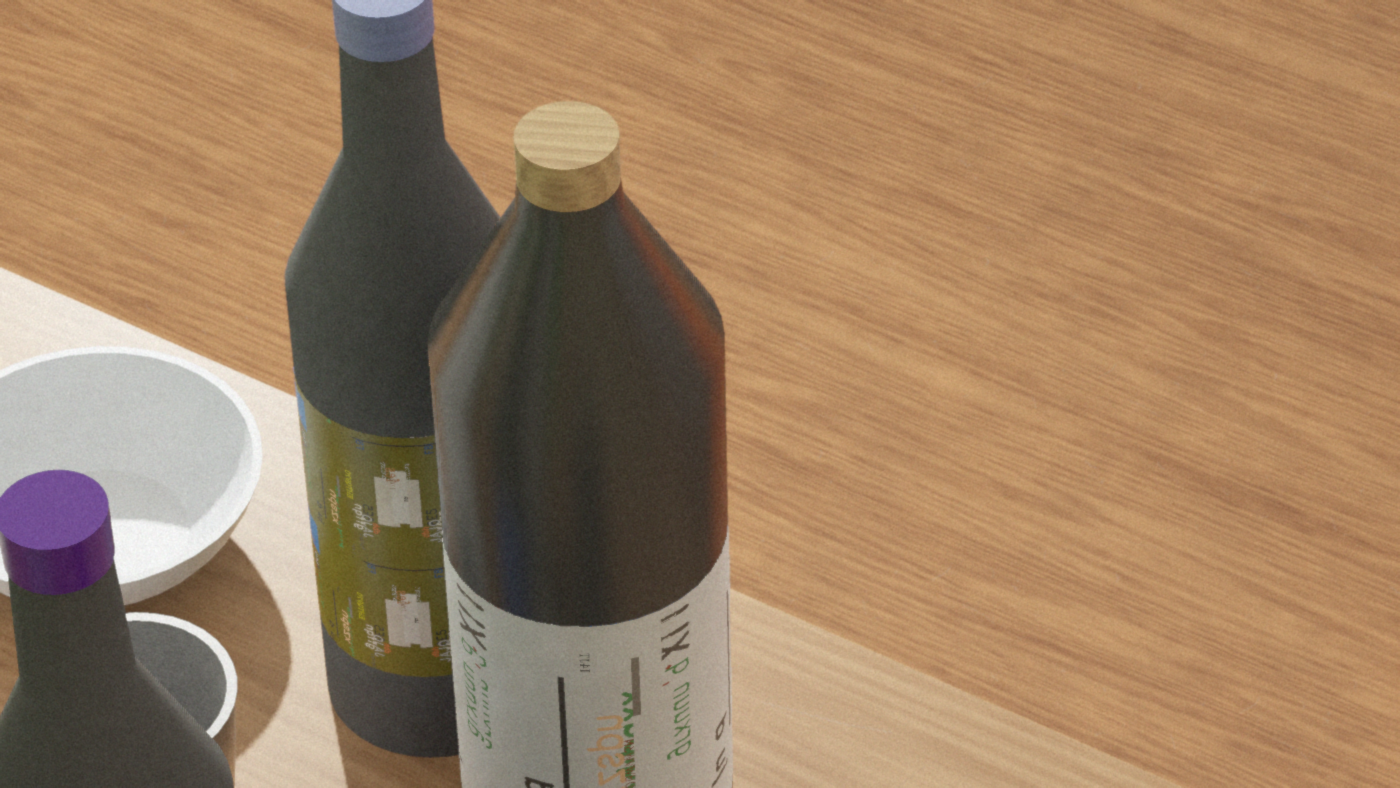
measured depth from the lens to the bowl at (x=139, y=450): 1.6 m
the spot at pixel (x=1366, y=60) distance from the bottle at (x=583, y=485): 1.9 m
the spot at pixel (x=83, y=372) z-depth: 1.6 m
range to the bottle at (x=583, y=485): 1.3 m
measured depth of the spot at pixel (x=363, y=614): 1.5 m
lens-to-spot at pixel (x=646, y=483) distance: 1.3 m
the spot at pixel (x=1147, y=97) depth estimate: 3.1 m
